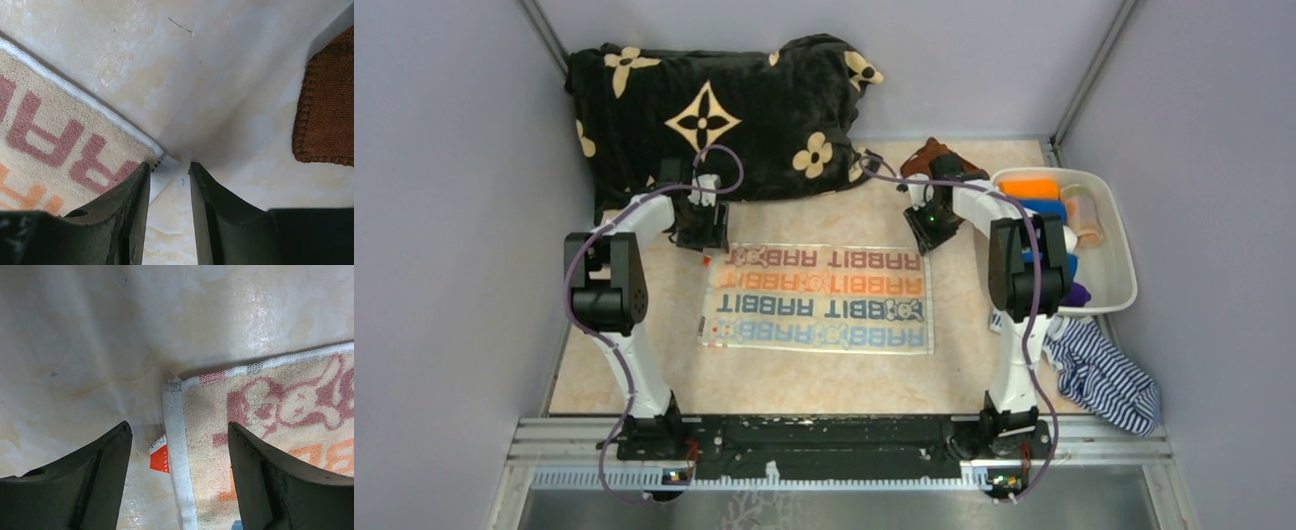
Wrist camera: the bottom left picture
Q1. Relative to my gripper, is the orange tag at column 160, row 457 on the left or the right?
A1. left

